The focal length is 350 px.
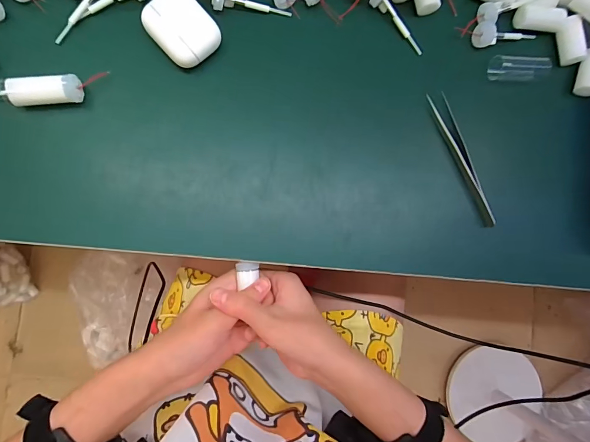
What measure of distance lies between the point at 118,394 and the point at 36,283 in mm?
888

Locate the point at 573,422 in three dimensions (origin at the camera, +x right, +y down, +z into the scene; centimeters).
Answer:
(85.9, 62.3, 109.5)

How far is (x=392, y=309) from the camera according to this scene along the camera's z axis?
0.514 m

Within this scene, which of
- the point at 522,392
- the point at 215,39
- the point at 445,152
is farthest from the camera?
the point at 522,392

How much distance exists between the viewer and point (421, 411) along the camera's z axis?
11.77 inches

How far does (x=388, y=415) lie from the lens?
0.286 meters

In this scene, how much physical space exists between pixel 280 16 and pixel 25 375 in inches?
45.15

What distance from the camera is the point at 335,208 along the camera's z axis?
0.309 meters

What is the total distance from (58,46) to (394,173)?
0.992 ft

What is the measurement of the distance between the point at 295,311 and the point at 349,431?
0.423 feet

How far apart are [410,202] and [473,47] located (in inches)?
6.24

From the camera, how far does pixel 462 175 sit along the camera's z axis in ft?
1.046

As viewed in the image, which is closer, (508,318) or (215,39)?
(215,39)

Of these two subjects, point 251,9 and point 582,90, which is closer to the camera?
point 251,9

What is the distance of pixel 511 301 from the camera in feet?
3.798

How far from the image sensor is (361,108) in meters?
0.315

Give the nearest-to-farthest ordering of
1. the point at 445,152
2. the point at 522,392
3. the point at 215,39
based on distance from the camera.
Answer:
1. the point at 215,39
2. the point at 445,152
3. the point at 522,392

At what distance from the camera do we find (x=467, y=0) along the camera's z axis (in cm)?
33.0

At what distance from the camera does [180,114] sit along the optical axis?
0.955 ft

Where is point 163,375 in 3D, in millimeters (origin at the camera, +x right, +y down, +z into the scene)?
(-101, 119, 267)

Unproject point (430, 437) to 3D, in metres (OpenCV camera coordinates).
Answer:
(0.113, 0.180, 0.294)

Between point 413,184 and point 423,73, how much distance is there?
0.102 m
